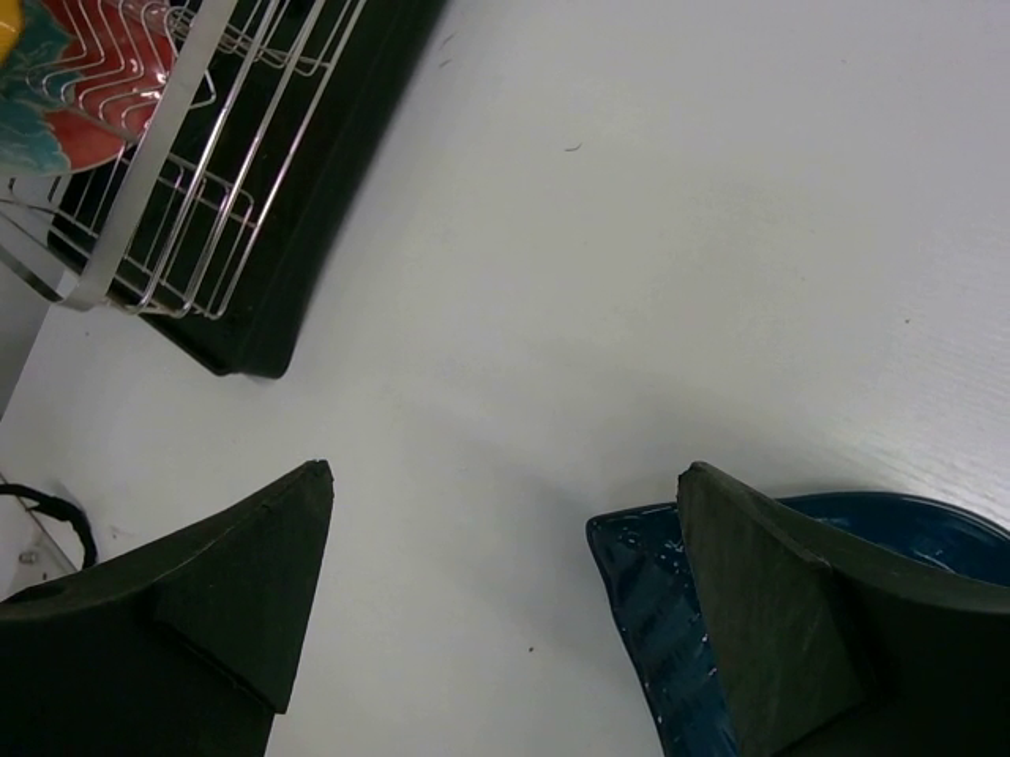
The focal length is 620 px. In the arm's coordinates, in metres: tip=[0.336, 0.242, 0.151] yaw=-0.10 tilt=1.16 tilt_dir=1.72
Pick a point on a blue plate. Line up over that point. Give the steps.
Blue plate: pixel (636, 544)
Where the gripper would land: (659, 502)
Gap right in the picture ≈ -0.010 m
Gap up in the picture ≈ -0.018 m
Picture right, in the arm's axes = (cos(yaw), sin(yaw)) = (cos(-0.10), sin(-0.10)) = (0.995, -0.100)
Picture up, in the arm's axes = (-sin(yaw), cos(yaw)) = (0.100, 0.995)
Move = gap right · picture right + gap up · picture up = -0.010 · (0.995, -0.100) + (-0.018) · (0.100, 0.995) = (-0.012, -0.017) m
Target = tip + move = (0.336, 0.242) + (-0.012, -0.017) = (0.324, 0.225) m
Distance to move = √((-0.012)² + (-0.017)²) = 0.021 m
Already lined up (within 0.02 m)? 0.021 ≥ 0.02, so no
